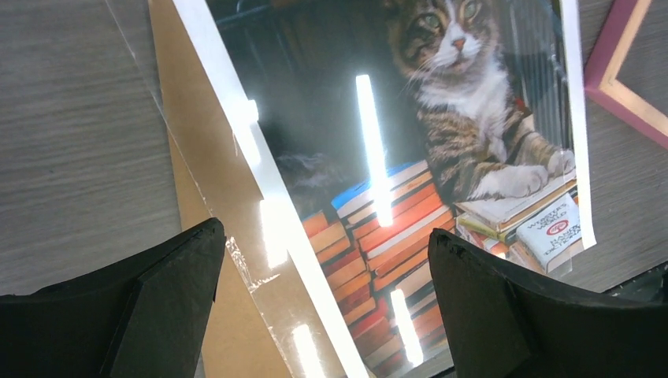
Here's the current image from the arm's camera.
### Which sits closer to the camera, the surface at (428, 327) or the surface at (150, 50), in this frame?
surface at (150, 50)

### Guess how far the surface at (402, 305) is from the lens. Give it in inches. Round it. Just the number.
12

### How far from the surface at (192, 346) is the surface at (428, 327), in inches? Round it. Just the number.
10

